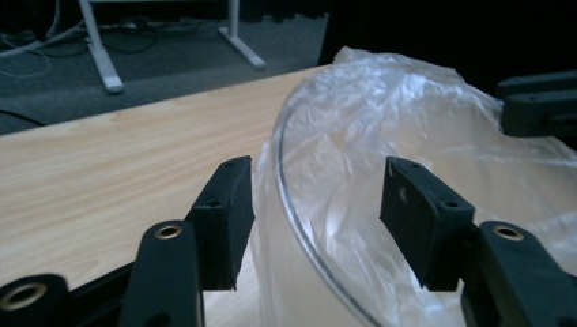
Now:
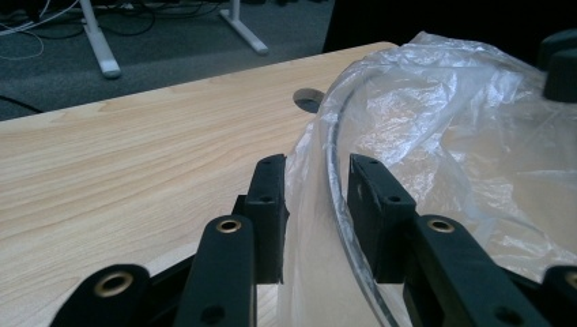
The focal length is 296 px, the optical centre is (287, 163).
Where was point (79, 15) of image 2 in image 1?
[84, 34]
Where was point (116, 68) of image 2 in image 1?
[119, 84]
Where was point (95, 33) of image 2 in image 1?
[99, 51]
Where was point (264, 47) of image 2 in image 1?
[262, 62]
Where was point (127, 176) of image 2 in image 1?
[136, 176]
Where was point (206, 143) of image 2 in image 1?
[205, 148]
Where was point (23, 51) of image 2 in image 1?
[30, 69]
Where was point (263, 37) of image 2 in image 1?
[260, 53]
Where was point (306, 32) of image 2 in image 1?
[302, 47]
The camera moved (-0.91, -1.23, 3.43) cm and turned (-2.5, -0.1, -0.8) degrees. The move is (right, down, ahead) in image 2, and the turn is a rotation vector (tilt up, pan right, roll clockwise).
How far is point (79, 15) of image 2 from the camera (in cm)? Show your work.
Match in image 1: (84, 34)
Lens distortion: small
Without the rotation = (84, 34) rotated by (2.5, 0.1, 0.8) degrees = (83, 16)
Disparity in x = 83 − 79 = 4 px, too small to triangulate
Estimated depth ≈ 149.8 cm
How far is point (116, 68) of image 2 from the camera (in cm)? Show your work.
Match in image 1: (119, 84)
Lens distortion: small
Without the rotation = (119, 84) rotated by (2.5, 0.1, 0.8) degrees = (119, 68)
Disparity in x = 119 − 116 = 3 px, too small to triangulate
Estimated depth ≈ 124.8 cm
